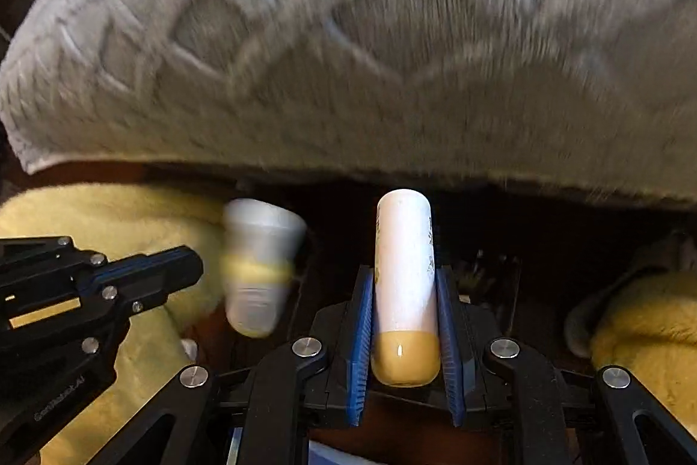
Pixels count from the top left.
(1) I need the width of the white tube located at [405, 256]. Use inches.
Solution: 0.7 in
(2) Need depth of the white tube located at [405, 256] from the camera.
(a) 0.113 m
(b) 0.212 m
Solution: (a)
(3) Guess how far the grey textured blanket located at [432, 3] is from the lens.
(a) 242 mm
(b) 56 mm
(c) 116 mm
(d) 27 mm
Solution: (c)
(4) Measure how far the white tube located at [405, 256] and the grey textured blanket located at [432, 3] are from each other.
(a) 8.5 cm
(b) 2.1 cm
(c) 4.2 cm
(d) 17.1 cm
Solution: (a)
